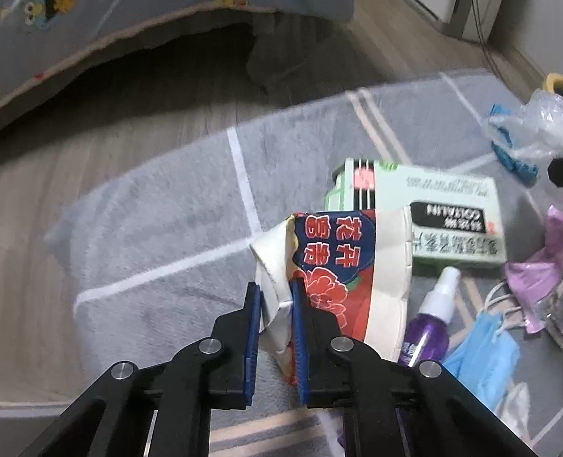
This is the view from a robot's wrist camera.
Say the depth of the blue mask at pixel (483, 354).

13.6 centimetres.

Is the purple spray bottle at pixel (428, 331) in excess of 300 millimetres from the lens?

No.

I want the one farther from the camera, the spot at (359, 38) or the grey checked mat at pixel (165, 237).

The spot at (359, 38).

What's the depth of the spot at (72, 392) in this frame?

34.6 centimetres.

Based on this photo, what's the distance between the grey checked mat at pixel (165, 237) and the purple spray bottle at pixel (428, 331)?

18.5 centimetres.

